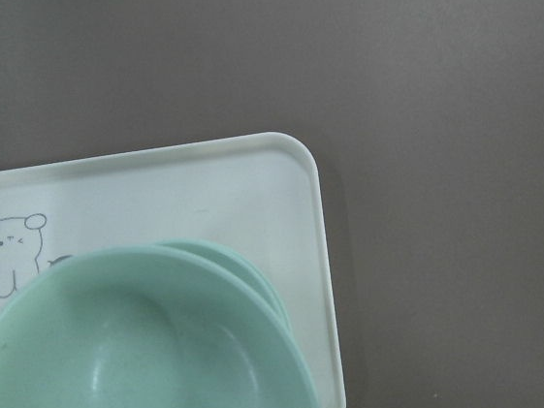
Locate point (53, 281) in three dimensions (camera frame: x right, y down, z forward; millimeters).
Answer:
(-101, 36, 209)

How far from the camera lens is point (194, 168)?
33.9cm

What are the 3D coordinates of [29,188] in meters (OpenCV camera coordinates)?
(-0.194, -0.012, 0.362)

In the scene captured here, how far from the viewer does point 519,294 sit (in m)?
0.294

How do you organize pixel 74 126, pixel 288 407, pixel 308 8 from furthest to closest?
pixel 74 126 → pixel 308 8 → pixel 288 407

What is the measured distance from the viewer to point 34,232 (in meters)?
0.358

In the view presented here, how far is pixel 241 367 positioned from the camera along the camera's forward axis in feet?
0.743

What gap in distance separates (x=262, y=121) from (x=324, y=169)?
59 millimetres

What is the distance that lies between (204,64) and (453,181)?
0.673 ft

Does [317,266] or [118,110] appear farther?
[118,110]

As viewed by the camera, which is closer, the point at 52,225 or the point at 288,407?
the point at 288,407

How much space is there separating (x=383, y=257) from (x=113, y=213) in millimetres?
204

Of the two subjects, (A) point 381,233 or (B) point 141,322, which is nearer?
(B) point 141,322

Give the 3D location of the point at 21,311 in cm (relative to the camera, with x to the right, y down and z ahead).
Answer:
(-11.3, 4.9, 20.5)

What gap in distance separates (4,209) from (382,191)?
298mm

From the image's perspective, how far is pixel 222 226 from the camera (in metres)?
0.331

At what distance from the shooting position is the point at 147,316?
8.93 inches

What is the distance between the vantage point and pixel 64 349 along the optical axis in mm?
216

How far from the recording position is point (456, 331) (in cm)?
29.8

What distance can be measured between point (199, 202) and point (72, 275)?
135mm

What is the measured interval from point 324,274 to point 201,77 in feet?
0.582

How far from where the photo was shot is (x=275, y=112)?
334 millimetres

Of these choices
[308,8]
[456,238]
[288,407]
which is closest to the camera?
[288,407]
